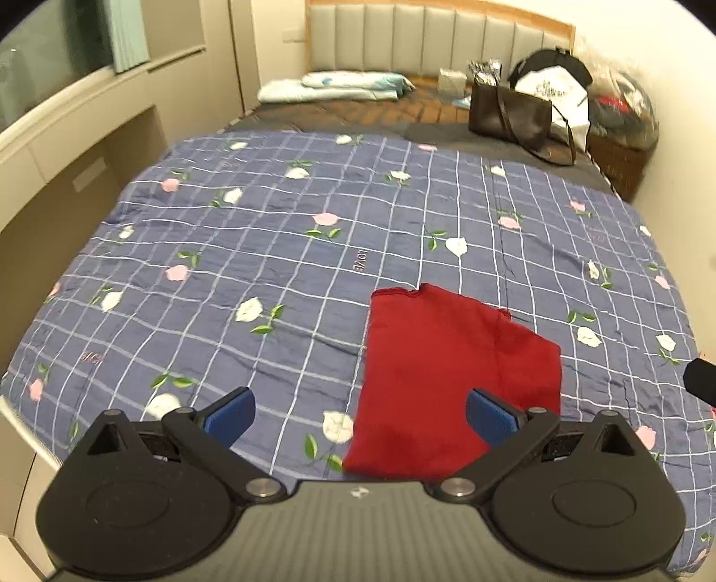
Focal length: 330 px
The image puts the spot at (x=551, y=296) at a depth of 0.519 m.
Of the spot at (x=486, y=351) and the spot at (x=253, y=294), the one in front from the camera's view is the spot at (x=486, y=351).
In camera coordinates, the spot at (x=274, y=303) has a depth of 0.509 m.
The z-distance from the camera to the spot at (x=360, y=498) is 0.058 m.
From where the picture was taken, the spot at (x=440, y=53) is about 1.332 m away.
